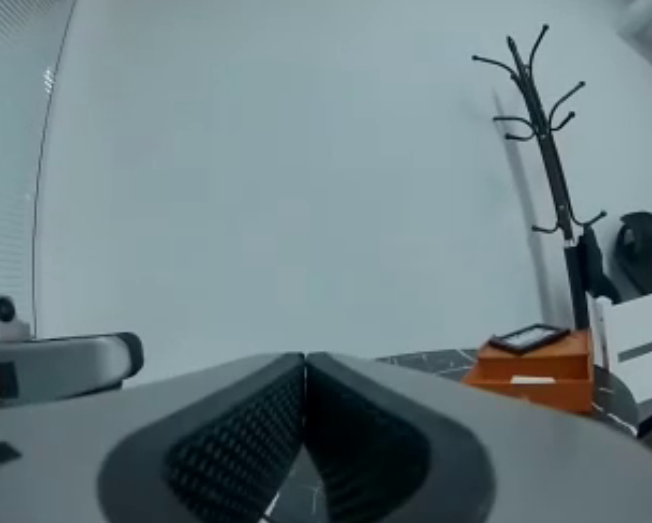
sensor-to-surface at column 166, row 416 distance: 7cm
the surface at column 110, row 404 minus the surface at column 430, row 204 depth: -105cm
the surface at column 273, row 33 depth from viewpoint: 113cm
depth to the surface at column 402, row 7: 115cm
